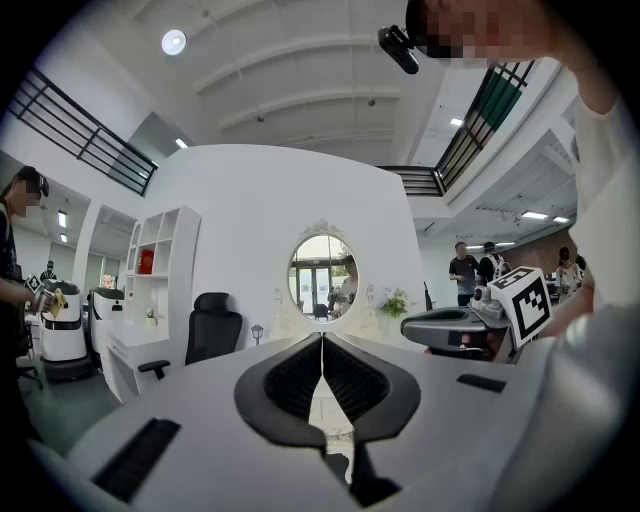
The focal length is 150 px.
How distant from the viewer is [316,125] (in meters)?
3.647

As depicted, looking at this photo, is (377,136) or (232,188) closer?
(232,188)

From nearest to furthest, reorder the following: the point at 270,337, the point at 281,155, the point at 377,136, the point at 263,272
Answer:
the point at 270,337 → the point at 263,272 → the point at 281,155 → the point at 377,136

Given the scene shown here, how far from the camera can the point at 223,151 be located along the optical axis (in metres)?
1.669

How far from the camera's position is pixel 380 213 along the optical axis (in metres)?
1.040

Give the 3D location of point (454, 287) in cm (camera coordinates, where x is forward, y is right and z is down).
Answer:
(324.4, 368.6, 86.6)

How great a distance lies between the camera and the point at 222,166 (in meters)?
1.551

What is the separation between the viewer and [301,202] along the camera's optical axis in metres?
1.159

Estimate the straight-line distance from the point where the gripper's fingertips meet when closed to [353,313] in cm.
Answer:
83.4

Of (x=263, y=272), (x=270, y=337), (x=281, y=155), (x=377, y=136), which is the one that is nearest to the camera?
(x=270, y=337)

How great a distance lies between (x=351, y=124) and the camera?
11.561 feet

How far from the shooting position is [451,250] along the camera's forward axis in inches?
139.45

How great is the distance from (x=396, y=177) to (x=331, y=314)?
1.216m

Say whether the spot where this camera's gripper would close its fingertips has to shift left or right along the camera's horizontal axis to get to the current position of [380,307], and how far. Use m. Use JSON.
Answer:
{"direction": "right", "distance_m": 0.355}

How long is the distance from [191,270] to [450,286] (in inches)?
206.99

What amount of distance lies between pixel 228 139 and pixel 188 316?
17.600 feet

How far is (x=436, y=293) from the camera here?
334.0 centimetres

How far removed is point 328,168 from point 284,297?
1116mm

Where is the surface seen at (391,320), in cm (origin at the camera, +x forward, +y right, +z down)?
(80.8, 43.3, 38.7)

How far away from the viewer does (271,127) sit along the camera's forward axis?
367.4cm

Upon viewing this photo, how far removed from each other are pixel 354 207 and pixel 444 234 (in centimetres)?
424.9

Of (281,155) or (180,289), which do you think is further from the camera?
(281,155)

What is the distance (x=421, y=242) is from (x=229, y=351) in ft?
15.012

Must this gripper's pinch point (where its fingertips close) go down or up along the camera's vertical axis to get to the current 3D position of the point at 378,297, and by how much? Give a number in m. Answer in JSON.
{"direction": "down", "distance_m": 0.201}

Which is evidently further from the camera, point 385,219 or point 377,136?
point 377,136

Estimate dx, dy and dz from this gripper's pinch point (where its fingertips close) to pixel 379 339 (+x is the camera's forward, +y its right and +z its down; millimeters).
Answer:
(679, 350, 442)

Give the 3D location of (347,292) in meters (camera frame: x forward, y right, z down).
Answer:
(0.951, 0.186, 0.239)
